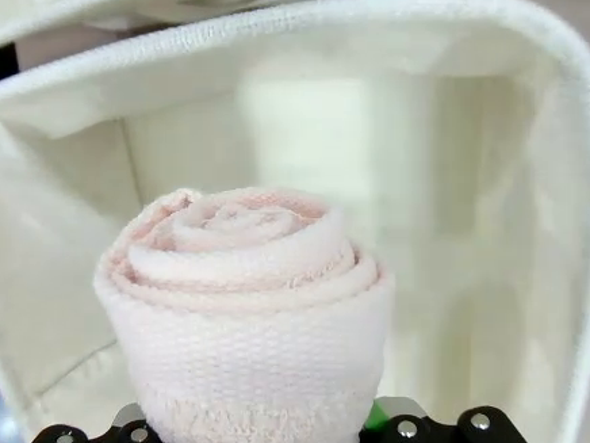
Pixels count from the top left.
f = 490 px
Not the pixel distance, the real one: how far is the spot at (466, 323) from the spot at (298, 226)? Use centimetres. about 19.2 centimetres
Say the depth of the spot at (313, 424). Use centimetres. about 9.5 centimetres
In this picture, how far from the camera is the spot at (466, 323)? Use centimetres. about 26.1 centimetres
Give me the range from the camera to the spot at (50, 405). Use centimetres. about 20.3 centimetres
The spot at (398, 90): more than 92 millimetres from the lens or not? yes
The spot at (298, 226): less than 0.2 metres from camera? yes
